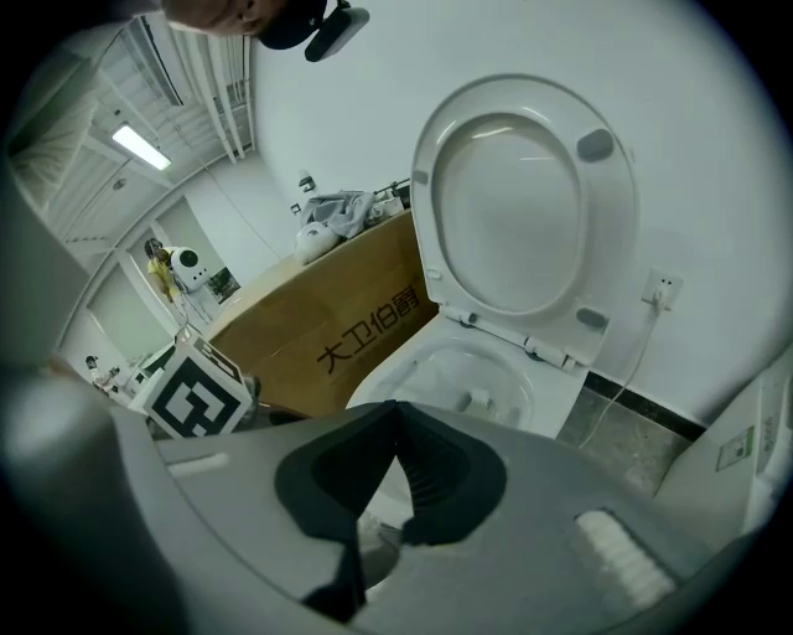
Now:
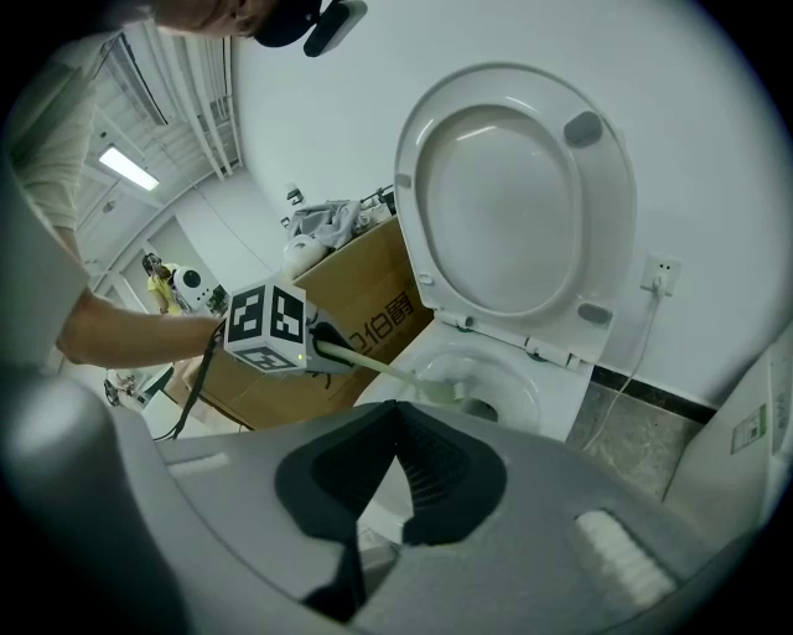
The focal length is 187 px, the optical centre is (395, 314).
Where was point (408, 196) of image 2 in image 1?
[423, 193]
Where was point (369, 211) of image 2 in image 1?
[382, 204]
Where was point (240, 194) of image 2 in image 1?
[252, 177]
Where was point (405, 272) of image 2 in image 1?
[414, 265]
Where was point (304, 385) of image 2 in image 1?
[307, 368]
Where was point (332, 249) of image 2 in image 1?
[344, 239]
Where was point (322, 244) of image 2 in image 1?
[335, 233]
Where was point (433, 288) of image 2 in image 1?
[440, 283]
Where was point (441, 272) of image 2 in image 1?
[450, 268]
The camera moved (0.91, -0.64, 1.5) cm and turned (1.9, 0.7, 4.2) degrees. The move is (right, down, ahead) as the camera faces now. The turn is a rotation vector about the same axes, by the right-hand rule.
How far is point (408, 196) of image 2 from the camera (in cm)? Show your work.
Same point in image 1: (423, 193)
Lens distortion: too large to triangulate
Depth by eye ≈ 29.9 cm
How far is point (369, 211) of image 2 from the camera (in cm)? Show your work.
Same point in image 1: (382, 204)
Lens distortion: too large to triangulate
Depth by eye ≈ 52.0 cm
